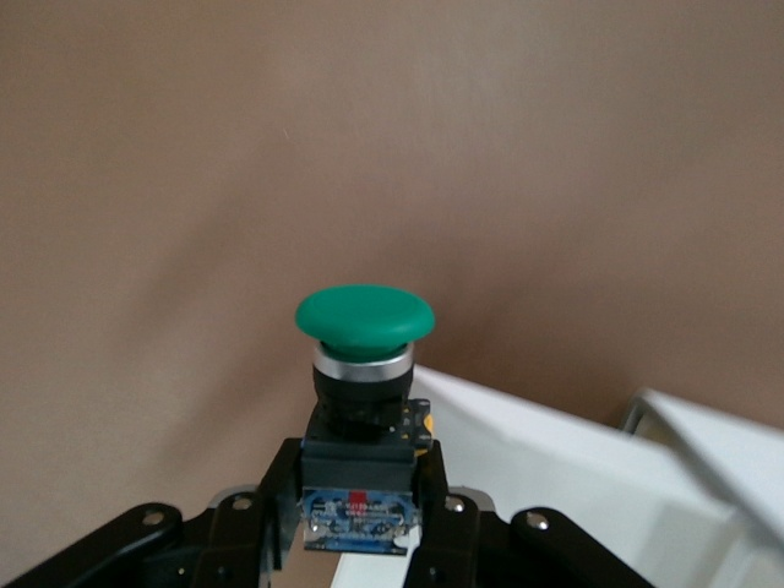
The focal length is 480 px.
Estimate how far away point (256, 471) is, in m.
0.42
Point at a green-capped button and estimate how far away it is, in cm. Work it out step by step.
Location: (363, 321)
Edges: (297, 323), (434, 323)
Span in pixels = 434 - 297 = 137 px
Physical span ≈ 3.9 cm
Depth = focal length · physical span / span in pixels = 480 · 3.9 / 137 = 13.7 cm
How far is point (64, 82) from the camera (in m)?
0.36
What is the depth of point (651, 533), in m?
0.27
